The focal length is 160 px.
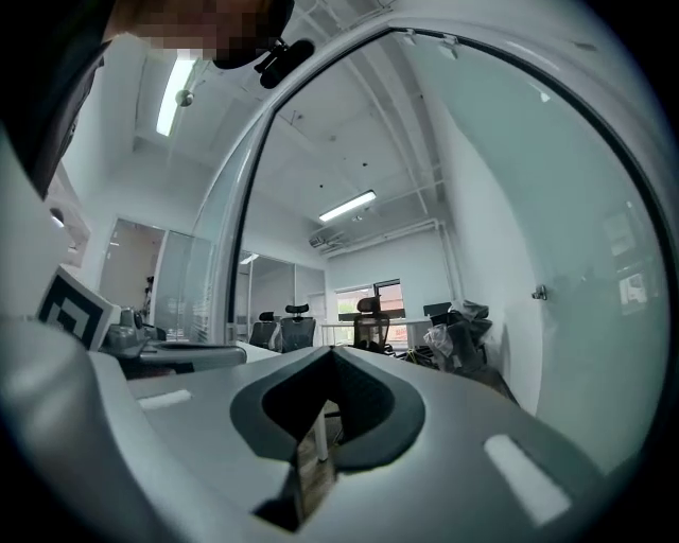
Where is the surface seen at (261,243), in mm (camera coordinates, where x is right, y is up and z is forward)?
(-1718, 591, 3499)

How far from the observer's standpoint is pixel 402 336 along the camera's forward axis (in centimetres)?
369.1

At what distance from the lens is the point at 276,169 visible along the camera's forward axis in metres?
2.802

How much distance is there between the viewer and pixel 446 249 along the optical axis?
331.0cm

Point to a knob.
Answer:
[540,293]

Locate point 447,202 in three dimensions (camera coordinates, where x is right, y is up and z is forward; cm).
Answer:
(269.3, 161.5, 324.2)

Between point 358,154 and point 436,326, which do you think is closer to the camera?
point 436,326

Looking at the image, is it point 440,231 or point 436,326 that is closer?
point 436,326

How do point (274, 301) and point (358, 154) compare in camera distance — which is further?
point (274, 301)

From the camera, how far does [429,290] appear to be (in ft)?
11.256

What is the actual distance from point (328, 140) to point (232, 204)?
102.24 inches

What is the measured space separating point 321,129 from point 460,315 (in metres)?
3.273

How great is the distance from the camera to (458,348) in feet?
5.097

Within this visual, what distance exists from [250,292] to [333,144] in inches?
127.91

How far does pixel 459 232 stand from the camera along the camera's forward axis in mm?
2879

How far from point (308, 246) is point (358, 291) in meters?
2.026

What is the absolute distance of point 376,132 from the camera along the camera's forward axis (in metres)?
2.103

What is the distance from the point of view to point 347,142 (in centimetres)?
232.8

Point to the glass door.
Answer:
[552,244]
